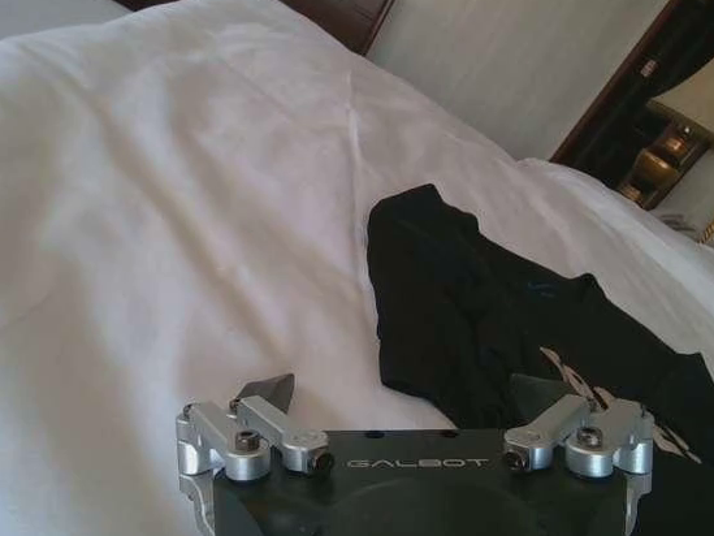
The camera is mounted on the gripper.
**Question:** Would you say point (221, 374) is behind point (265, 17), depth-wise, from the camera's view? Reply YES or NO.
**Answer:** NO.

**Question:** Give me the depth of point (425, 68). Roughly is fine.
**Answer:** Point (425, 68) sits about 3296 mm away.

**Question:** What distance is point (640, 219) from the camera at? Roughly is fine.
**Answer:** Somewhere near 1276 mm.

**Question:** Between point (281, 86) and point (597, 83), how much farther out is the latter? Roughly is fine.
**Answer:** My estimate is 2744 mm.

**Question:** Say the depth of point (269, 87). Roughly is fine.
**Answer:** Estimated at 624 mm.

